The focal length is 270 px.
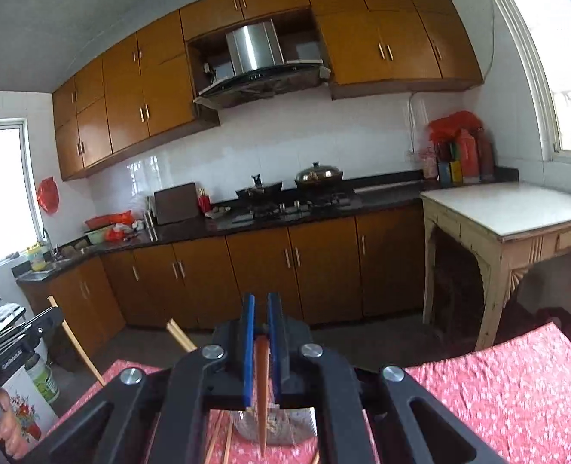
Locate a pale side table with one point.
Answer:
(516, 222)

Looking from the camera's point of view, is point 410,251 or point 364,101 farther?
point 364,101

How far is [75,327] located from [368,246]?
6.638 feet

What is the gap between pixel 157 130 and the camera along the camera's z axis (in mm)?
1596

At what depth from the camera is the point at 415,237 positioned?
1376 mm

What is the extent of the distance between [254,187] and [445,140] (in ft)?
4.586

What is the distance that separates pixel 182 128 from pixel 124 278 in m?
1.210

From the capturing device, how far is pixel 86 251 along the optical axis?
173.5 centimetres

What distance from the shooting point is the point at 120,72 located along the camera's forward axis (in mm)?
1491

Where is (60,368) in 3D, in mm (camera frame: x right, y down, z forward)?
(-1684, 1056, 1252)

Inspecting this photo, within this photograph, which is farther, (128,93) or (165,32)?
(128,93)

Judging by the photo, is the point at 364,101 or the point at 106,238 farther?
the point at 106,238

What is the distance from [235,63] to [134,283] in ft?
5.708

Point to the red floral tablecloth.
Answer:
(499, 402)

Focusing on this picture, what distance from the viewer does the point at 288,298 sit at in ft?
5.183

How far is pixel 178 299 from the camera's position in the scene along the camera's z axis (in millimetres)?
1697

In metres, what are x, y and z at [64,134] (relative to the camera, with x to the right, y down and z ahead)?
(-2.033, -0.939, 1.690)

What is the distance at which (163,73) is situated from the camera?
147.5cm

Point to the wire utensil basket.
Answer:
(284, 426)

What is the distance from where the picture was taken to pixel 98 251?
1707mm
